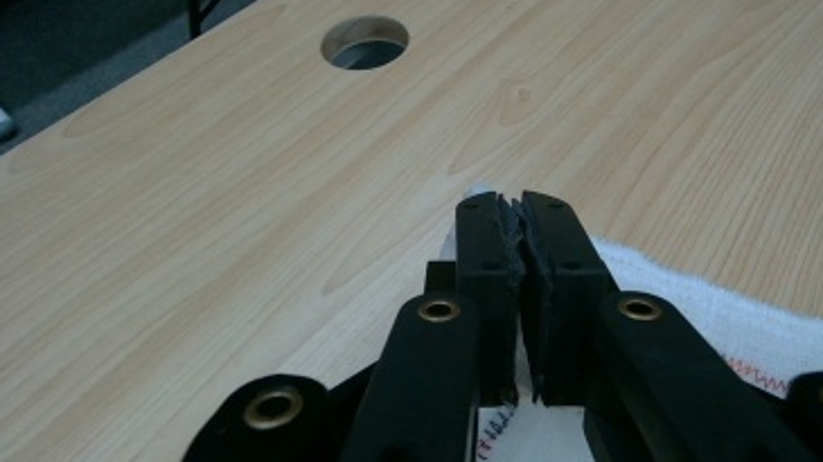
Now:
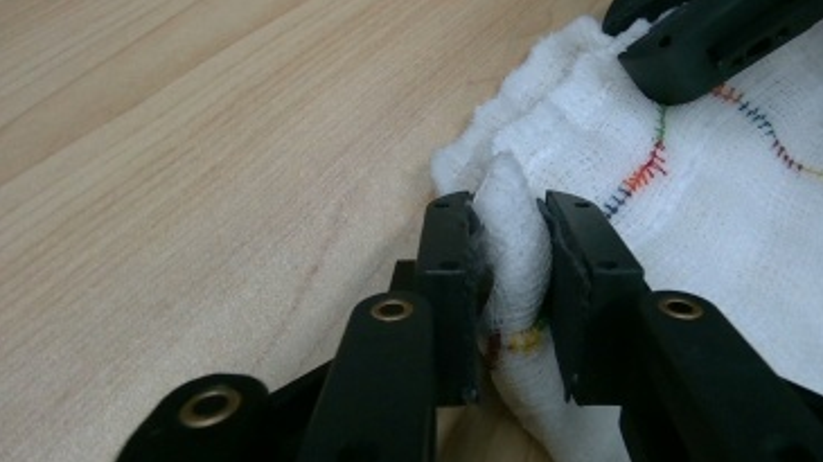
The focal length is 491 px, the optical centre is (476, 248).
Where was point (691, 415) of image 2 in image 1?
on the gripper
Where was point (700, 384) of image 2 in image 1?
on the gripper
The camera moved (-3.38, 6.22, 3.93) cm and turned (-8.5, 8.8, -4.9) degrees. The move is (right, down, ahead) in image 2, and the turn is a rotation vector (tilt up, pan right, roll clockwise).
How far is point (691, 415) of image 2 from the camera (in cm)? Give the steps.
Match in image 1: it moves with the camera, so can't triangulate
Depth ≈ 5.6 cm
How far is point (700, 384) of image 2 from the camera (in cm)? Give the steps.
Match in image 1: it moves with the camera, so can't triangulate
Depth ≈ 5.7 cm
